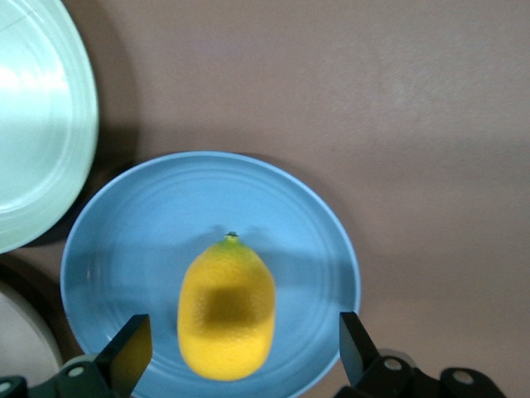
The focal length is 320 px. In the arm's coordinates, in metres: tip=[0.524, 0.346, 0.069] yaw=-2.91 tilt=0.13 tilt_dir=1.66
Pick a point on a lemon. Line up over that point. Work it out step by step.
Lemon: at (226, 311)
Going straight down, the gripper lands at: (247, 304)
Gap right in the picture ~ -0.012 m
Gap up in the picture ~ -0.002 m
Picture right, in the arm's axes = (cos(yaw), sin(yaw)) = (cos(-2.91), sin(-2.91)) = (-0.973, -0.230)
Picture up, in the arm's axes = (-sin(yaw), cos(yaw)) = (0.230, -0.973)
Move = gap right * picture right + gap up * picture up = -0.012 * (-0.973, -0.230) + (-0.002) * (0.230, -0.973) = (0.011, 0.005) m
Target = tip + move = (0.524, 0.346) + (0.011, 0.005) = (0.535, 0.351) m
Distance to move = sqrt(0.011**2 + 0.005**2) = 0.012 m
Lined up already (within 0.02 m)? 0.012 < 0.02, so yes
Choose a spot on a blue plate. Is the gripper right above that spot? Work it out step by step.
Blue plate: at (124, 249)
Going straight down, the gripper lands at: (247, 304)
Gap right in the picture ~ -0.087 m
Gap up in the picture ~ 0.014 m
Picture right, in the arm's axes = (cos(yaw), sin(yaw)) = (cos(-2.91), sin(-2.91)) = (-0.973, -0.230)
Picture up, in the arm's axes = (-sin(yaw), cos(yaw)) = (0.230, -0.973)
Move = gap right * picture right + gap up * picture up = -0.087 * (-0.973, -0.230) + 0.014 * (0.230, -0.973) = (0.088, 0.006) m
Target = tip + move = (0.524, 0.346) + (0.088, 0.006) = (0.612, 0.352) m
Distance to move = sqrt(0.088**2 + 0.006**2) = 0.088 m
Lined up (within 0.02 m)? 0.088 >= 0.02, so no
